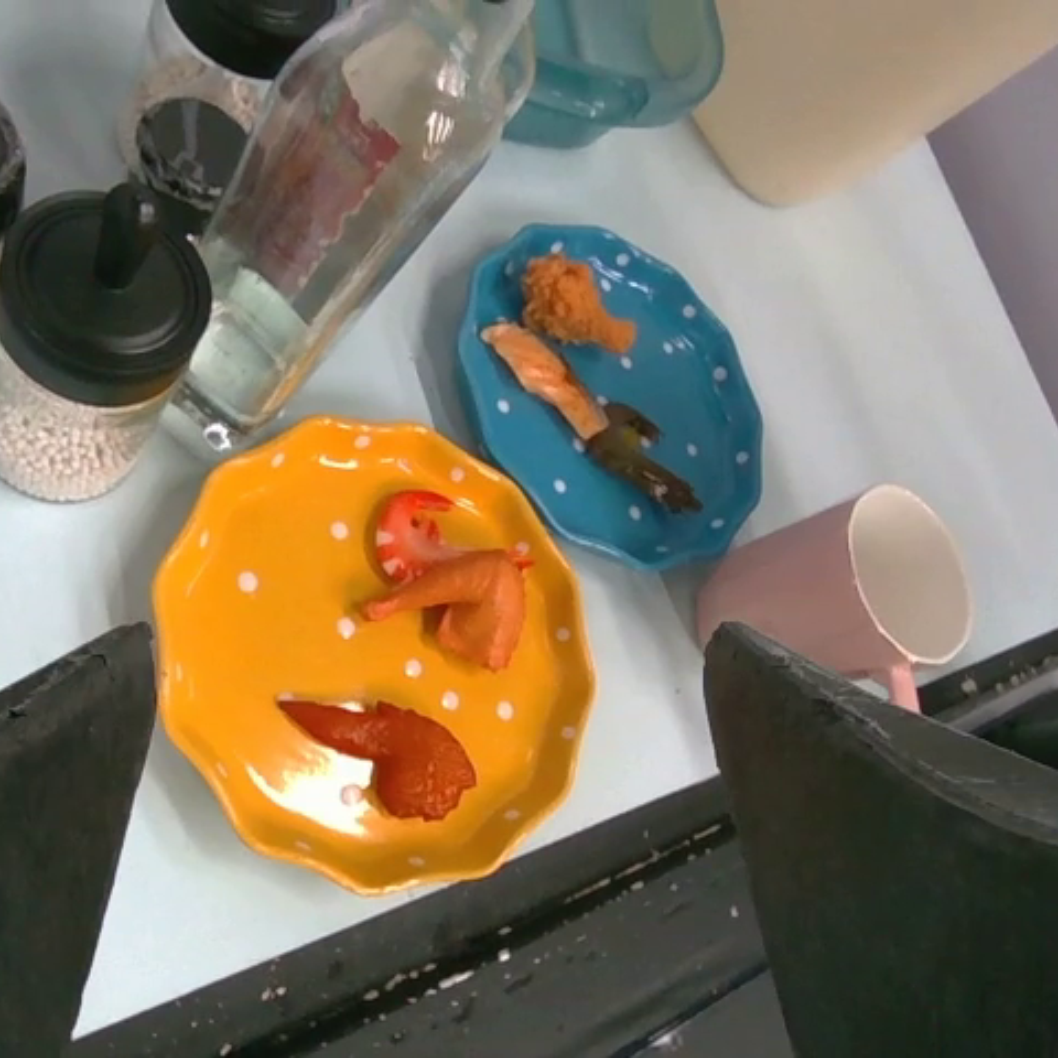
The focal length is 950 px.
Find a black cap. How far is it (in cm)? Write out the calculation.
Position in the image: (102, 281)
Endpoints: (31, 208), (167, 389)
Size in pixels = √((167 − 31)² + (389 − 208)²) = 226 px
Physical size ≈ 6.4 cm
Depth = focal length × physical size ÷ size in pixels = 950 × 6.4 ÷ 226 = 26.9 cm
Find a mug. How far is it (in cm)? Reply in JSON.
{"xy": [847, 585], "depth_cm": 40.6}
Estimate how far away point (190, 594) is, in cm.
36.3
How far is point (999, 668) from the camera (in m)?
0.629
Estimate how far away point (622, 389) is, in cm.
51.7
